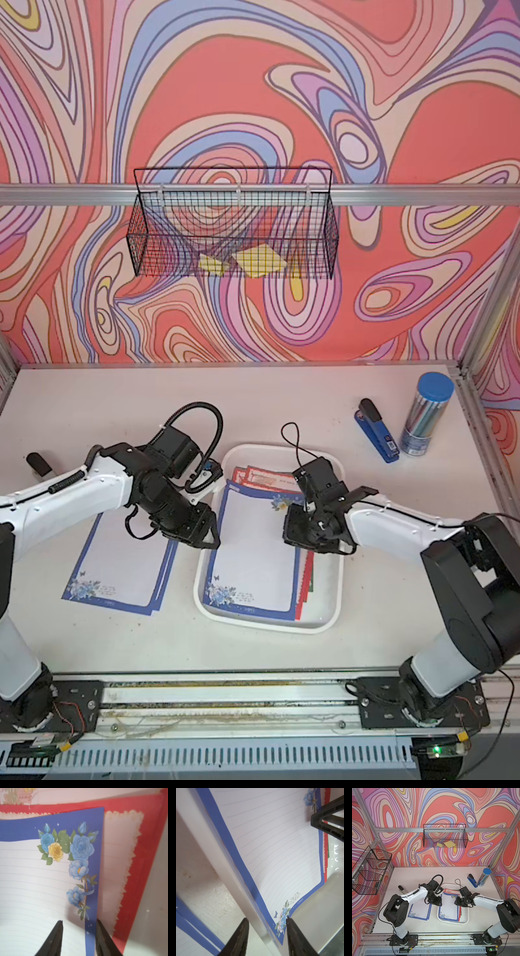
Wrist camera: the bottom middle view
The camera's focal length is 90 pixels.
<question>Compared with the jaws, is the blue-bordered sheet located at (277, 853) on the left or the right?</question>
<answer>right</answer>
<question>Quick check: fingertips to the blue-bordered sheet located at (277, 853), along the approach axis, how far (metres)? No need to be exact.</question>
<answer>about 0.07 metres</answer>
